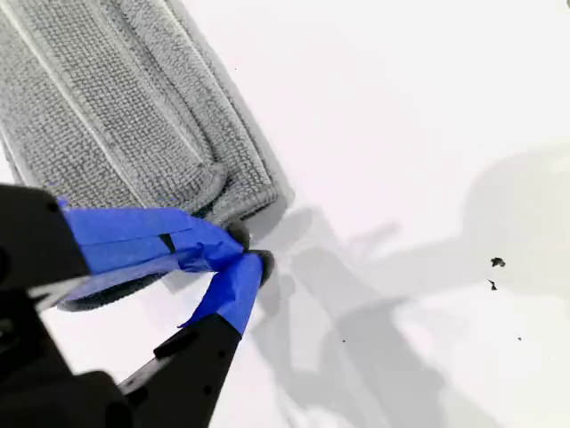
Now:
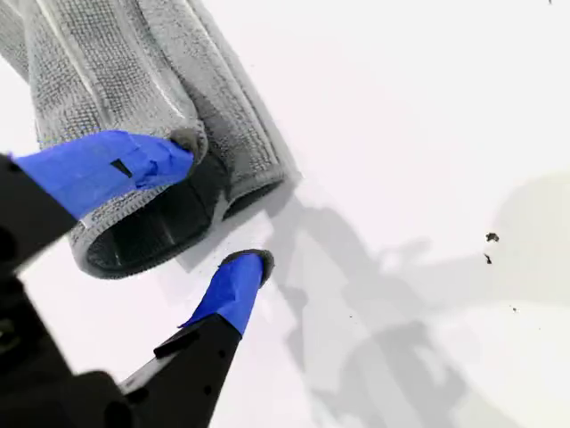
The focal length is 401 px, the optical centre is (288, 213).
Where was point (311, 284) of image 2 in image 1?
[300, 303]
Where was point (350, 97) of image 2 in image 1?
[342, 105]
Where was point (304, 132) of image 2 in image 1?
[291, 141]
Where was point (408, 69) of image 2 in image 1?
[407, 75]
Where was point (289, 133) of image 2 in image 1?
[275, 142]
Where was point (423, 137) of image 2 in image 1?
[423, 151]
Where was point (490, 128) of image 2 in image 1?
[498, 144]
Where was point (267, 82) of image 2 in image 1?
[250, 86]
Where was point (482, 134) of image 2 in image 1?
[489, 150]
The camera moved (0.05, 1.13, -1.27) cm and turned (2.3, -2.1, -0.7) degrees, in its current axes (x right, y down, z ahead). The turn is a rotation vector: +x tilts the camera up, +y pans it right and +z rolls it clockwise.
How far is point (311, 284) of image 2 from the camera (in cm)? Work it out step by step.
Same point in image 1: (300, 303)
Lens distortion: small
Corrected for the turn = (300, 303) rotated by (-2.3, 2.1, 0.7) degrees = (314, 320)
Shift in y = 320 - 284 = 36 px
Pixels from centre = 320 - 213 = 107 px
Depth = (focal length · move down - pixels from centre · move ahead) / shift = (401 · 1.13 - 107 · (-1.27)) / 36 = (453.13 - (-135.89)) / 36 = 589.02 / 36 = 16.4 cm
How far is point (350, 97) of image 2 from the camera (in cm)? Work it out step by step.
Same point in image 1: (342, 105)
Lens distortion: small
Corrected for the turn = (342, 105) rotated by (-2.3, 2.1, 0.7) degrees = (358, 122)
Shift in y = 122 - 97 = 25 px
Pixels from centre = 122 - 213 = -91 px
Depth = (focal length · move down - pixels from centre · move ahead) / shift = (401 · 1.13 - (-91) · (-1.27)) / 25 = (453.13 - 115.57) / 25 = 337.56 / 25 = 13.5 cm
